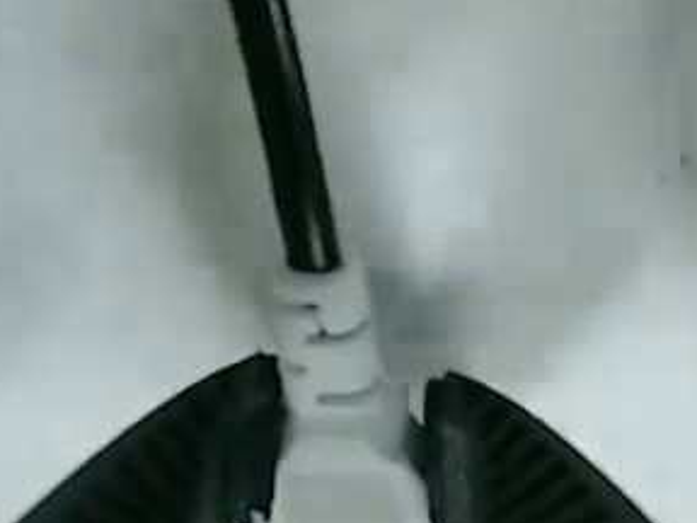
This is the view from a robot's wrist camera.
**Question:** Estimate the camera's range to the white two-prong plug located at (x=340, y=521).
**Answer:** 12.0 cm

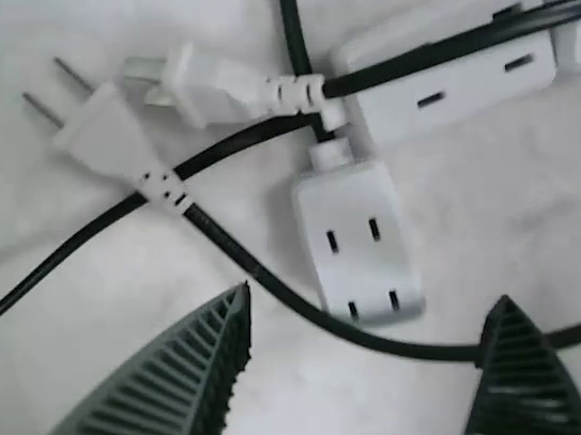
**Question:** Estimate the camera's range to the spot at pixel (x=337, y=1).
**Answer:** 11.2 cm

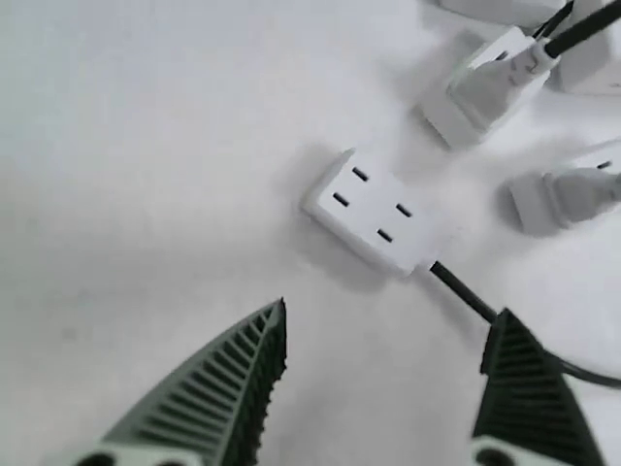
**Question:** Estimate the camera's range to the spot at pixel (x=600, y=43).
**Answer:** 16.6 cm

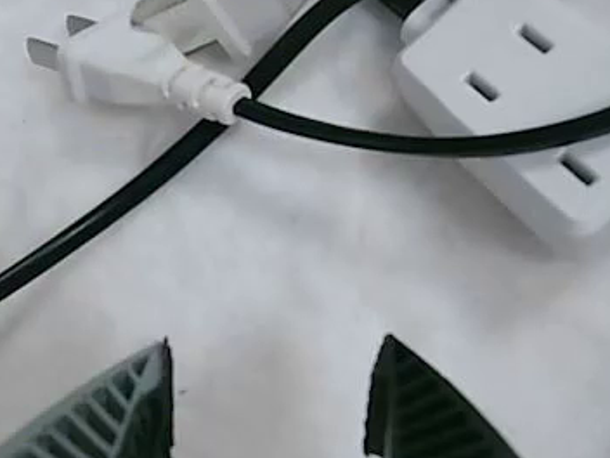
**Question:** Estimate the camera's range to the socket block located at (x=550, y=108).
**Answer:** 12.7 cm

